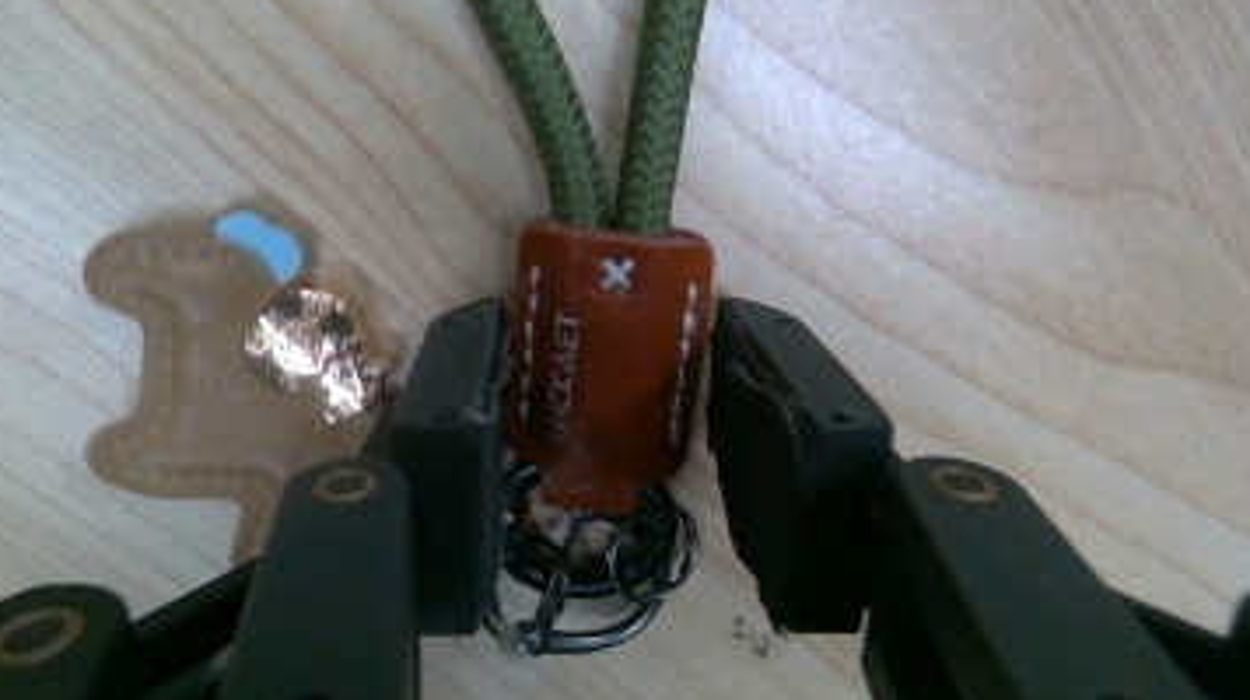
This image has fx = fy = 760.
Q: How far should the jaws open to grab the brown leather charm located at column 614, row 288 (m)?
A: 0.021
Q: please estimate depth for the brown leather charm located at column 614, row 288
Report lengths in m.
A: 0.081
